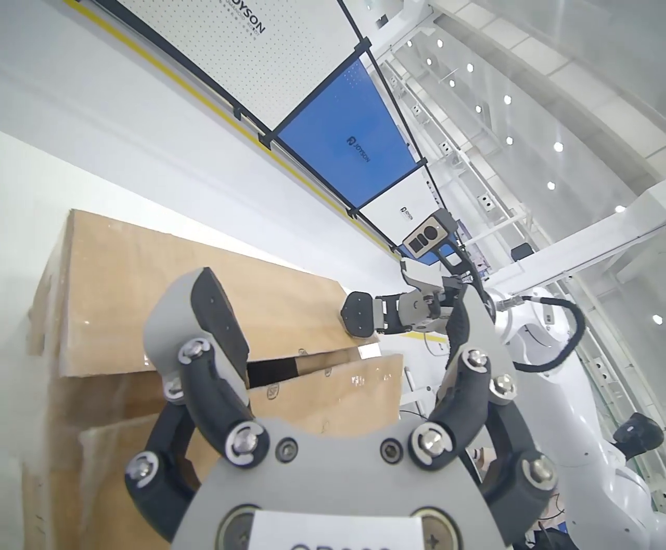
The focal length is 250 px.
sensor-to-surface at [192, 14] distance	144 centimetres.
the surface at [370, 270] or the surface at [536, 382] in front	The surface at [536, 382].
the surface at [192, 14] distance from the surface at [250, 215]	133 centimetres.
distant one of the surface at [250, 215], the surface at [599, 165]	The surface at [599, 165].
